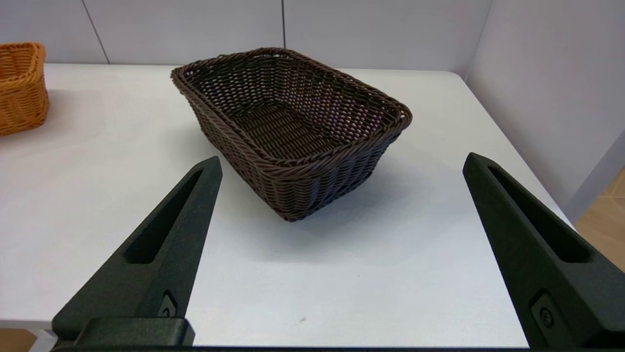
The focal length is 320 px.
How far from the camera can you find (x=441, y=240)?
32.3 cm

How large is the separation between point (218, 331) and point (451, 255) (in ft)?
0.735

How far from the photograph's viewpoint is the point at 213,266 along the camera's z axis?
0.298m

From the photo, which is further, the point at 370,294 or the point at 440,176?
the point at 440,176

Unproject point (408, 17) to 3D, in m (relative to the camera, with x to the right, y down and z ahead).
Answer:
(0.187, -0.314, 0.614)

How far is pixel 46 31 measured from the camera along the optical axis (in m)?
0.650

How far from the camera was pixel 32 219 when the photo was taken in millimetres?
344

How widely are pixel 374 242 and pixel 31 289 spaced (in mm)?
314

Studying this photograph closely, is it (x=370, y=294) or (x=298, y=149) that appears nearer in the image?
(x=370, y=294)

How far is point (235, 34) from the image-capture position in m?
0.645

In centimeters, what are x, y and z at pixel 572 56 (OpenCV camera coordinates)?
(33.4, -15.6, 40.4)

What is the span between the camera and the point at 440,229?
33.5 cm

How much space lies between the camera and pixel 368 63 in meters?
0.678

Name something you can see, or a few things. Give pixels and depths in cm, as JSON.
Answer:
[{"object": "dark brown basket", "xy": [293, 127], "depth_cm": 46.8}, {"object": "orange-tan basket", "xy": [20, 85], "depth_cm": 44.5}]

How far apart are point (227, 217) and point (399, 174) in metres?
0.220

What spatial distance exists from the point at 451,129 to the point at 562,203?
0.177 meters

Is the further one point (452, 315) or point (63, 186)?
point (63, 186)

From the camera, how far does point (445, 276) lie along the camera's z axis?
28.9 cm
